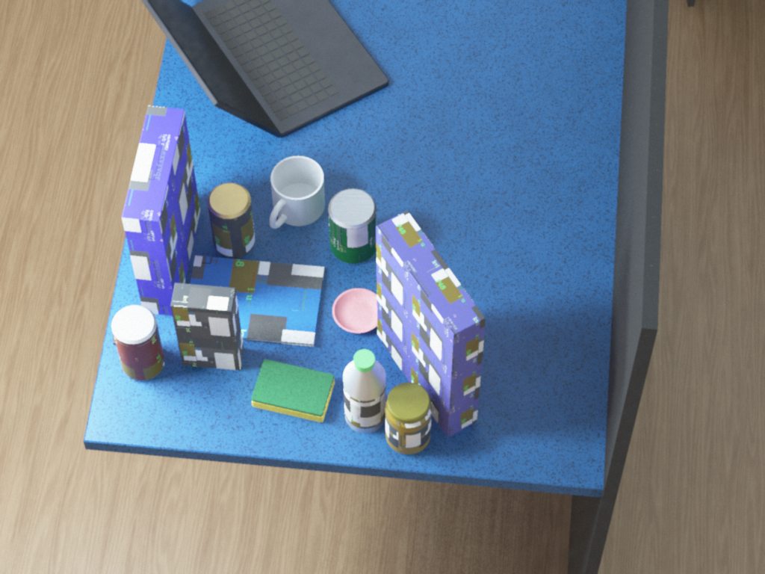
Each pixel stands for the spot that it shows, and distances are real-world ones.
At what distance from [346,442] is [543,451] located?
0.29 meters

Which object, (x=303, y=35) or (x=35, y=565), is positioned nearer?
(x=303, y=35)

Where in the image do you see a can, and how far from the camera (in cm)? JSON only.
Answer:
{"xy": [138, 342], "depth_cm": 274.4}

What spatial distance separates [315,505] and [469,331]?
1126 millimetres

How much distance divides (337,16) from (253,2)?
146 millimetres

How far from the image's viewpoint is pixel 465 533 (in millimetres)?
3556

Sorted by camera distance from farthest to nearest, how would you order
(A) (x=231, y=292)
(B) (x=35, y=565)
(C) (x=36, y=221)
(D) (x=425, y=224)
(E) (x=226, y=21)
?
(C) (x=36, y=221) > (B) (x=35, y=565) > (E) (x=226, y=21) > (D) (x=425, y=224) > (A) (x=231, y=292)

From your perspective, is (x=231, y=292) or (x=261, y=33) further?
(x=261, y=33)

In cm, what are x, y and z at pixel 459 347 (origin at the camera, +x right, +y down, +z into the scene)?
(10.5, 8.3, 257.0)

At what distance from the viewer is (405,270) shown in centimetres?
259.0

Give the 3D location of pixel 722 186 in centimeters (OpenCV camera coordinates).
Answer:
(71.7, -21.2, 395.9)

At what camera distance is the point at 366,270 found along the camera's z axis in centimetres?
294.5

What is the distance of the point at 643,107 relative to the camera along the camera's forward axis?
2.61 metres

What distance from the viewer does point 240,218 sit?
2864 mm

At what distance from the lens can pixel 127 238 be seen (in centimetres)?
272.1

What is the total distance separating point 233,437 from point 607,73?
2.959ft

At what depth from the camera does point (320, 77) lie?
312.3 centimetres

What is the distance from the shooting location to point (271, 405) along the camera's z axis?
110.23 inches
